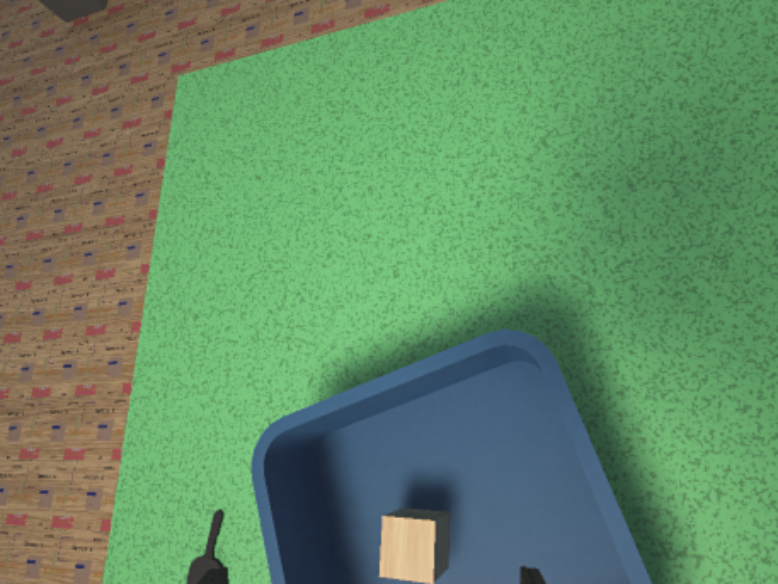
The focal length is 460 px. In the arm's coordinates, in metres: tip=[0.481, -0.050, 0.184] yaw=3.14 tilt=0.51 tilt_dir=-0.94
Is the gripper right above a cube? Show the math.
Cube: pixel (414, 545)
Where the gripper would land: (493, 493)
Offset right in the image: about -0.038 m
Offset up in the image: about -0.024 m
Image right, in the arm's axes = (cos(yaw), sin(yaw)) = (cos(3.14), sin(3.14)) = (-1.000, 0.002)
Image up, in the arm's axes = (-sin(yaw), cos(yaw)) = (-0.002, -1.000)
Move = offset right * image right + offset up * image up = -0.038 * (-1.000, 0.002) + (-0.024) * (-0.002, -1.000) = (0.038, 0.024) m
New position = tip + move = (0.481, -0.050) + (0.038, 0.024) = (0.519, -0.026) m
Length of the move = sqrt(0.038^2 + 0.024^2) = 0.045 m
Lined up (within 0.02 m)? 0.045 >= 0.02, so no
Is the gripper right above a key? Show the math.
Key: pixel (208, 555)
Where the gripper would land: (493, 493)
Offset right in the image: about -0.195 m
Offset up in the image: about -0.046 m
Image right, in the arm's axes = (cos(yaw), sin(yaw)) = (cos(3.14), sin(3.14)) = (-1.000, 0.002)
Image up, in the arm's axes = (-sin(yaw), cos(yaw)) = (-0.002, -1.000)
Move = offset right * image right + offset up * image up = -0.195 * (-1.000, 0.002) + (-0.046) * (-0.002, -1.000) = (0.195, 0.046) m
New position = tip + move = (0.481, -0.050) + (0.195, 0.046) = (0.676, -0.004) m
Length of the move = sqrt(0.195^2 + 0.046^2) = 0.200 m
Lined up (within 0.02 m)? 0.200 >= 0.02, so no
